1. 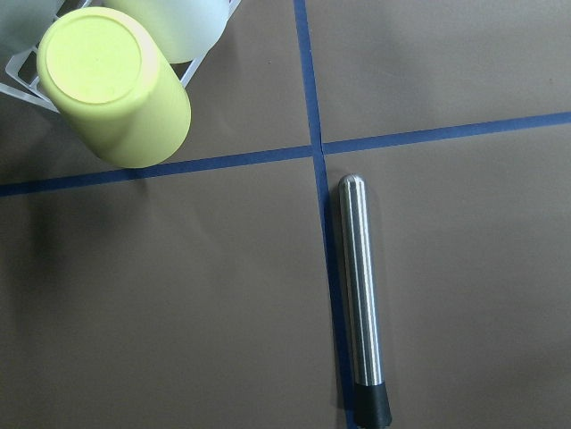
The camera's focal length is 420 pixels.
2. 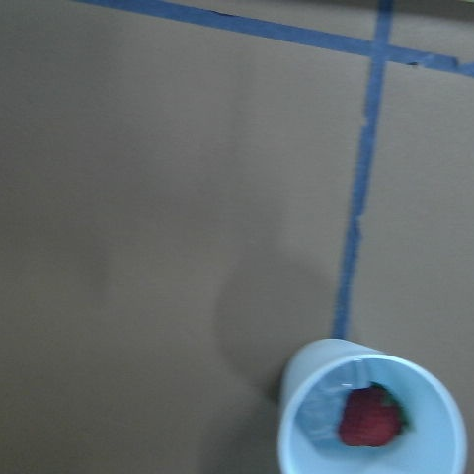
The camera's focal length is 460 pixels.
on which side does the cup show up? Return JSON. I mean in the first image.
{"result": "left"}
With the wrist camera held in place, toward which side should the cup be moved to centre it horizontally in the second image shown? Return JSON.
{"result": "left"}
